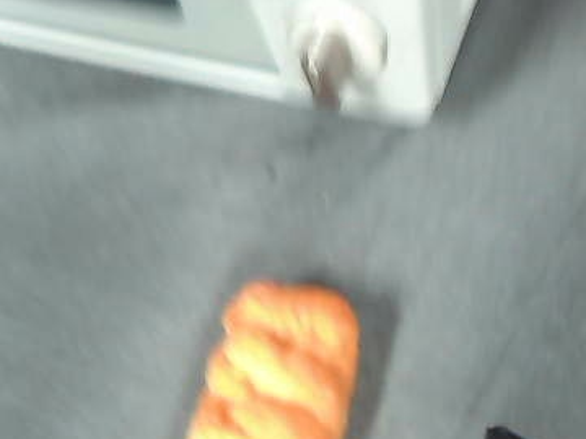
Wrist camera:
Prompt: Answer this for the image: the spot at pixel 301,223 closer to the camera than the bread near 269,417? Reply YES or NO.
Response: NO

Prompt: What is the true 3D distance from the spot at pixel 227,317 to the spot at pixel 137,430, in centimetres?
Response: 6.9 cm

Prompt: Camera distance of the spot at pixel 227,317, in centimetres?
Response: 30.0 cm

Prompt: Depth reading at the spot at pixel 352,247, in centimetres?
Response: 32.7 cm

